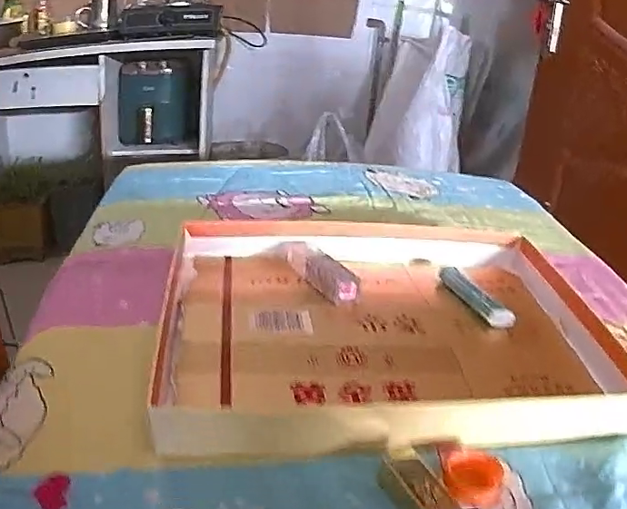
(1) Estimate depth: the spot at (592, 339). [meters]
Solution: Roughly 0.365 meters.
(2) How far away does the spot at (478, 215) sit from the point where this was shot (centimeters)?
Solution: Roughly 62.8 centimeters.
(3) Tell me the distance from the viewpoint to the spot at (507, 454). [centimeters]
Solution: Roughly 27.9 centimeters.
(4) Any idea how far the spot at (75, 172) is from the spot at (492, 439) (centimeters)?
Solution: Roughly 191.5 centimeters.
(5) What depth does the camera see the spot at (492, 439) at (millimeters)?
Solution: Roughly 283 millimeters.
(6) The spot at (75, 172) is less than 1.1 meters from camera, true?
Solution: No.
